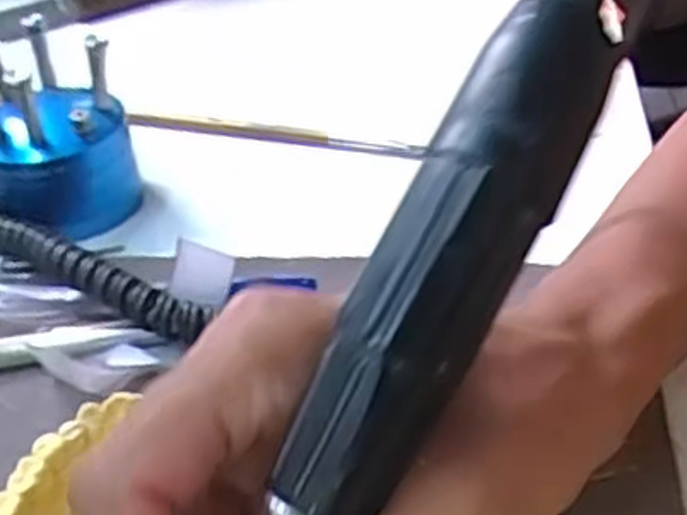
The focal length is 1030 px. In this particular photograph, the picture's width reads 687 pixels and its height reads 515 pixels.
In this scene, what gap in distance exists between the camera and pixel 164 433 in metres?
0.186

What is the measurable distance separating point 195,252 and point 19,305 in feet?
0.224

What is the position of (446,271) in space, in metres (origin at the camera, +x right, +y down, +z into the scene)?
(0.019, 0.003, 0.184)

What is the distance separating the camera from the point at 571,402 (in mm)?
218

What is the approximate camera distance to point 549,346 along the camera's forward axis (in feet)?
0.726

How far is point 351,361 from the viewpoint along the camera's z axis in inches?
7.23

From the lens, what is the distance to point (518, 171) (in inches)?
7.27

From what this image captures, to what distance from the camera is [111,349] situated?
337mm

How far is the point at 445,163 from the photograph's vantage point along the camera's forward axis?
0.188 meters

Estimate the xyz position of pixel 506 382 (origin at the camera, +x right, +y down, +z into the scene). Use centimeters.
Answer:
(3.3, 2.6, 20.8)

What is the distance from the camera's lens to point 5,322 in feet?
1.194

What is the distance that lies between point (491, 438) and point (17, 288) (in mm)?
219

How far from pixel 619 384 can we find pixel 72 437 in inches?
5.74

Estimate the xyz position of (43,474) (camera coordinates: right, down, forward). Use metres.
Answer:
(-0.079, 0.058, 0.273)

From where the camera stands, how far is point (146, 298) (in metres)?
0.335
